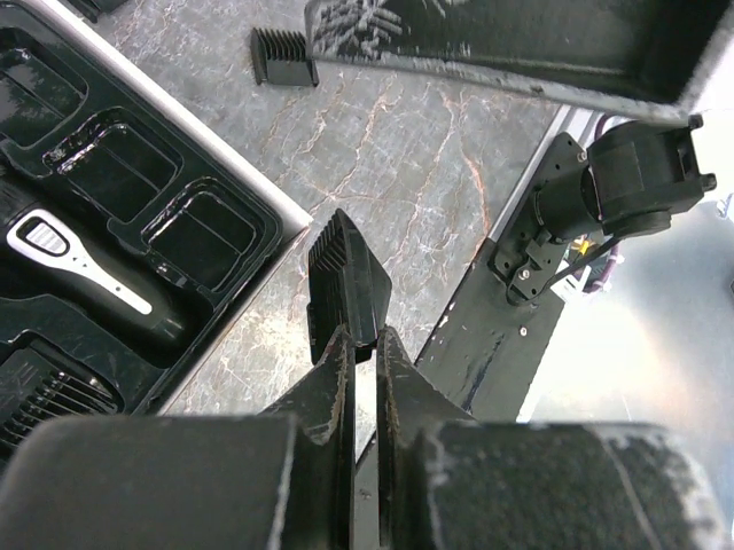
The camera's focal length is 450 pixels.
> What distance separates the spot at pixel column 9, row 382 from the camera? Measure in centimeters.
21.7 centimetres.
> Between the spot at pixel column 38, row 372 and the spot at pixel column 236, row 80, which is further from where the shot was taken?
The spot at pixel column 236, row 80.
> I want to know how far the spot at pixel column 442, row 217 is from the camera. Measure in centimeters.
41.0 centimetres.
> Work out how far the spot at pixel column 569, row 207 is from the camera's viewpoint. Measure in centimeters.
41.1 centimetres.
